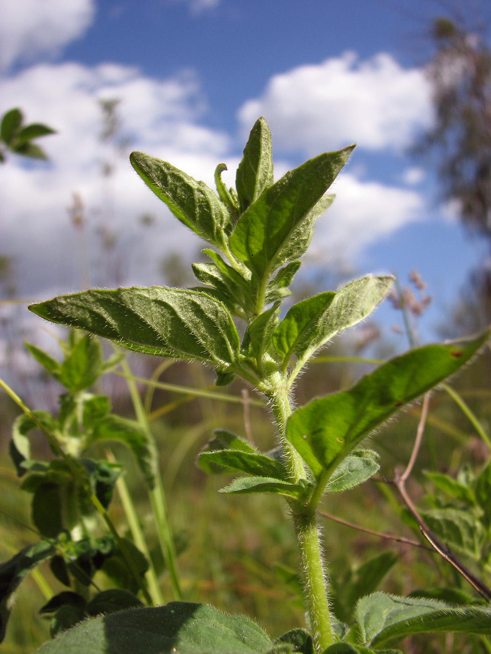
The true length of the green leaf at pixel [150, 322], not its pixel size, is 2.9 cm.
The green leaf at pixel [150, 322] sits 7.9 cm from the camera.
